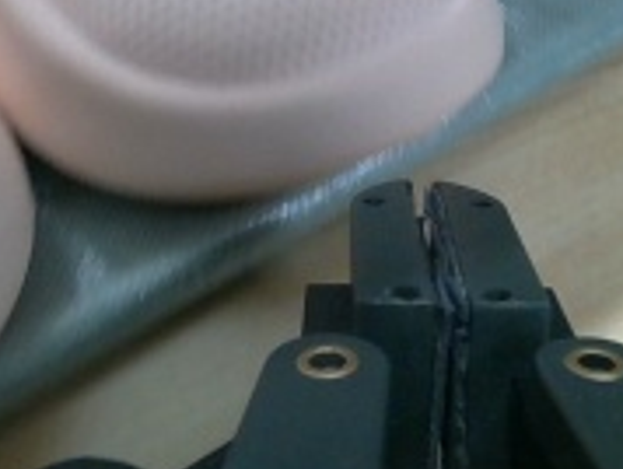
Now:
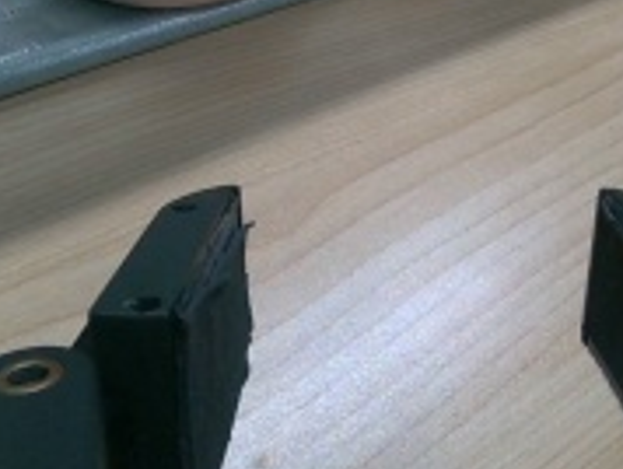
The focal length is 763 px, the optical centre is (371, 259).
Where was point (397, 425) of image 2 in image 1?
out of view
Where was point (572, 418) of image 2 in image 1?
out of view
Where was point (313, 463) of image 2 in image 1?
out of view
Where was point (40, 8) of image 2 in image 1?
out of view
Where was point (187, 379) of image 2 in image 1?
on the gripper
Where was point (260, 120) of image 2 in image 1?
out of view
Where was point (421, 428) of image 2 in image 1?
out of view
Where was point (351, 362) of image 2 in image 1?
out of view
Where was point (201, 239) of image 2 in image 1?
on the gripper
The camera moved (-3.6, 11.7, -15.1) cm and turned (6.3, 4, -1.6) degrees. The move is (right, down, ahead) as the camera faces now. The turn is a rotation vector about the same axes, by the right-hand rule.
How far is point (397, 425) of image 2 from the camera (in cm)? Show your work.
In image 1: out of view, so can't triangulate
Depth ≈ 17.8 cm
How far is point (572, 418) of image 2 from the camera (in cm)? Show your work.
In image 1: out of view, so can't triangulate
Depth ≈ 19.0 cm
